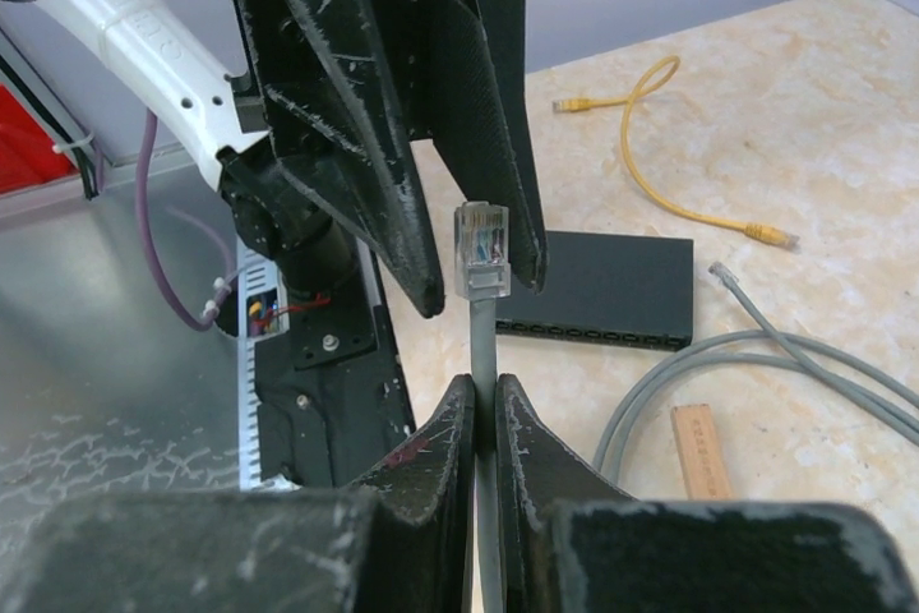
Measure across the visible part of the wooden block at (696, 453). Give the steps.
Actual size ≈ 2.7 cm
Endpoints: (680, 458), (720, 448)
Apparent size = √((720 − 680)² + (458 − 448)²) = 41 px
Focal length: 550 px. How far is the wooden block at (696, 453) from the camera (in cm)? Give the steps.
Distance = focal length × actual size ÷ apparent size = 550 × 2.7 ÷ 41 = 36.2 cm
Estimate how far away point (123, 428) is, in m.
0.438
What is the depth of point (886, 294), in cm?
43.5
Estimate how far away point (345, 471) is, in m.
0.397
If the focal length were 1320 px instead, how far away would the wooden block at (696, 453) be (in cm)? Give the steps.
Distance = focal length × actual size ÷ apparent size = 1320 × 2.7 ÷ 41 = 86.9 cm
